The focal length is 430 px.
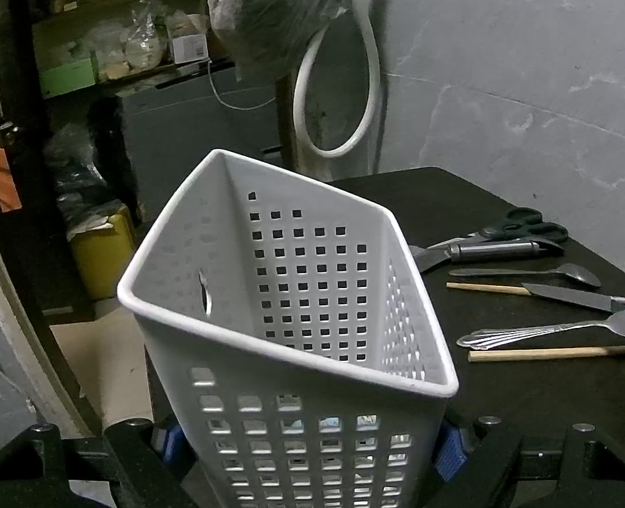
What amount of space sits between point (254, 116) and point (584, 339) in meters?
0.99

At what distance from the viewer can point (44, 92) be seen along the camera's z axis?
148.7 cm

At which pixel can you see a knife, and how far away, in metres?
(568,295), 0.348 metres

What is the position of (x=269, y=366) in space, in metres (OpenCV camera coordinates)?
(-0.010, 0.026, 0.098)

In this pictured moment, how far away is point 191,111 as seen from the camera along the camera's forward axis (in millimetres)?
1058

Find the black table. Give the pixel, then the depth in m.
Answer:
(568, 391), 0.259 m

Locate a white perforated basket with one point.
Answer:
(297, 316)

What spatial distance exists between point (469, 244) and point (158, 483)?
1.305ft

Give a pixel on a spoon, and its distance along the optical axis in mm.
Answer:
(527, 273), 387 mm

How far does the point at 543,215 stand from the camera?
49.6cm

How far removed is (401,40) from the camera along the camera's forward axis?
2.241 ft

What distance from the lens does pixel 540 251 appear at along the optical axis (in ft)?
1.36

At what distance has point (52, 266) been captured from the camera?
4.769ft

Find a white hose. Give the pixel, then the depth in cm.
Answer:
(373, 65), 71.1 cm

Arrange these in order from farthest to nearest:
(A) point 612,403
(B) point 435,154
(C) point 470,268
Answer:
1. (B) point 435,154
2. (C) point 470,268
3. (A) point 612,403

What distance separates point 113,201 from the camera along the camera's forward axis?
1.56 metres

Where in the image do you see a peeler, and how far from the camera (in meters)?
[487,250], 0.412 meters

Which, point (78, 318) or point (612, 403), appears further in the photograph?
point (78, 318)

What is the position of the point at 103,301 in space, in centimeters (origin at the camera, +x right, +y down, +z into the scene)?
(-90.8, 18.8, 171.1)

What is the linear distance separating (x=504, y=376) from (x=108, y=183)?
1628mm

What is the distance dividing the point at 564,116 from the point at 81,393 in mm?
1264

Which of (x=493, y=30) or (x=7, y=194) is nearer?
(x=493, y=30)

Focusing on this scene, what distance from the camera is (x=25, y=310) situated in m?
0.83
